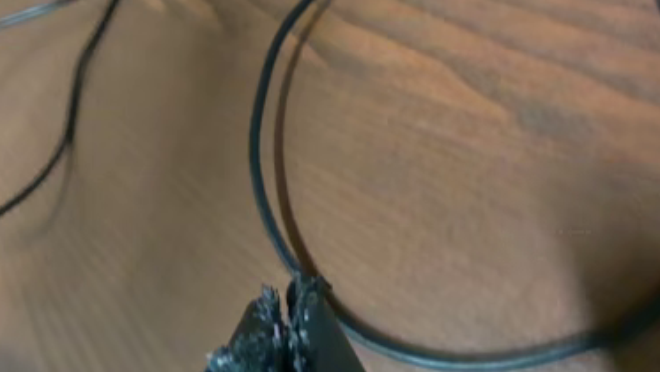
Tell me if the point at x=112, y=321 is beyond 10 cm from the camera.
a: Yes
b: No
a

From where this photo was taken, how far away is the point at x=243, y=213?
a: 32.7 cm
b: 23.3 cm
b

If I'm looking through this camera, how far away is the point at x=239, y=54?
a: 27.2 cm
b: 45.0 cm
a

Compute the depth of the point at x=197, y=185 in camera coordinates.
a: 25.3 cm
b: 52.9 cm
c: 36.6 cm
a

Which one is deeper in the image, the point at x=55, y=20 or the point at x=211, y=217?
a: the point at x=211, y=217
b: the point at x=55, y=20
b

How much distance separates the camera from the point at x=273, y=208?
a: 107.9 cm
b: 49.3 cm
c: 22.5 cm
c

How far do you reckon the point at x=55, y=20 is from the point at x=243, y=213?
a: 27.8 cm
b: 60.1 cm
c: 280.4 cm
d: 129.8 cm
a

